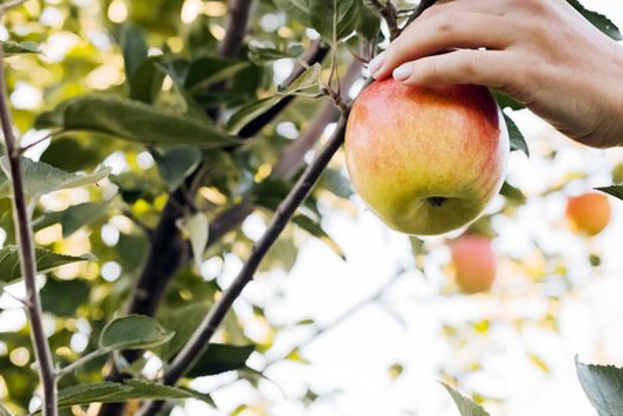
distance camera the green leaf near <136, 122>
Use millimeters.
I'd say 654 mm.
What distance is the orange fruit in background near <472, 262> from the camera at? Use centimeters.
The orange fruit in background near <472, 262> sits about 152.1 cm away.
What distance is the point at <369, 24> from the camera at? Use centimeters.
Somewhere near 91.0 cm.
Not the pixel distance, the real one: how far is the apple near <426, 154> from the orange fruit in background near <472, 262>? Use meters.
Estimated: 0.703 m.
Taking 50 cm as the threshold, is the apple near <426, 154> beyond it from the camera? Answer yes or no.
Yes.
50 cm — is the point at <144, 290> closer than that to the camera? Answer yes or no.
No.
